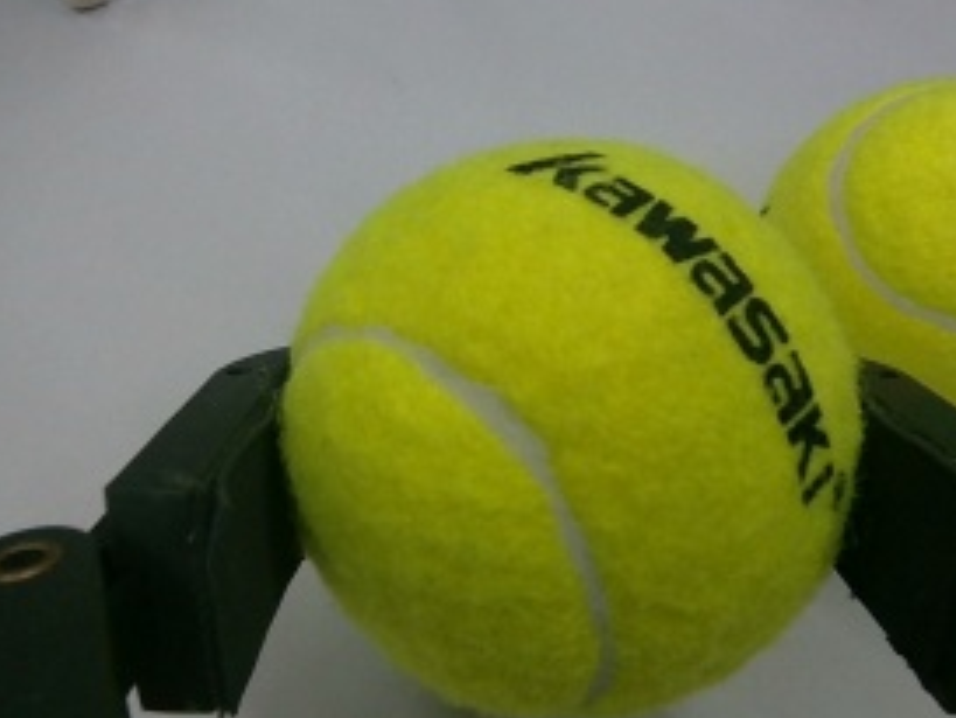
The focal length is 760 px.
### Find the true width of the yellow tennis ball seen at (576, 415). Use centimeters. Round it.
6 cm or so.

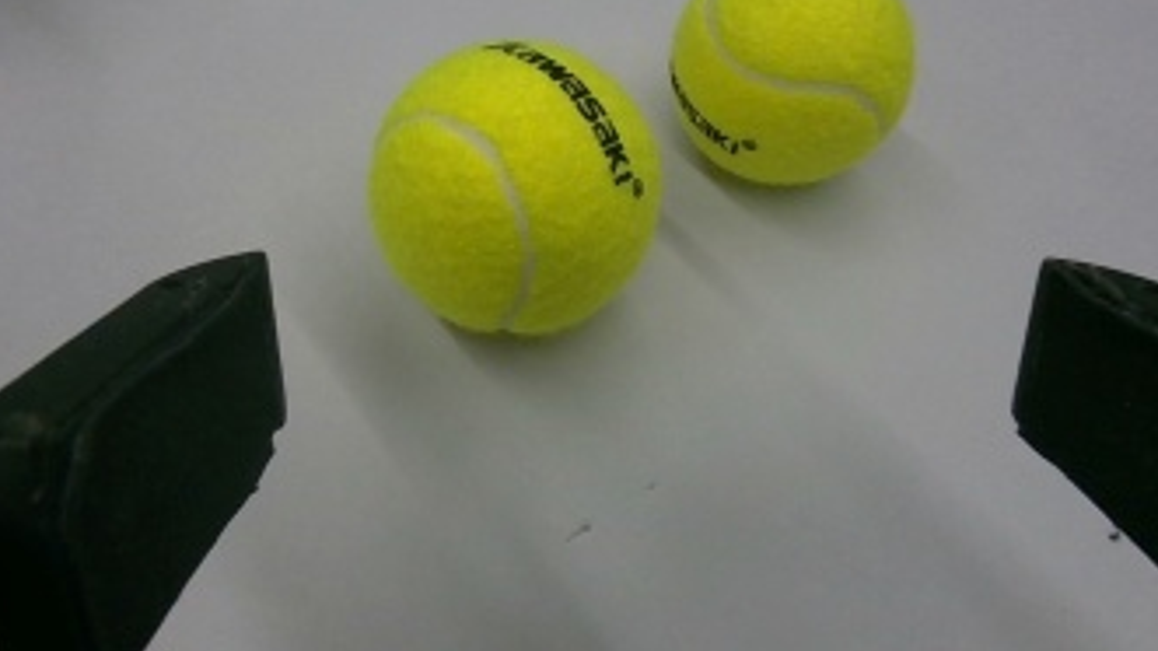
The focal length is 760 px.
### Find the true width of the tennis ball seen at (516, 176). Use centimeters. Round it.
6 cm or so.

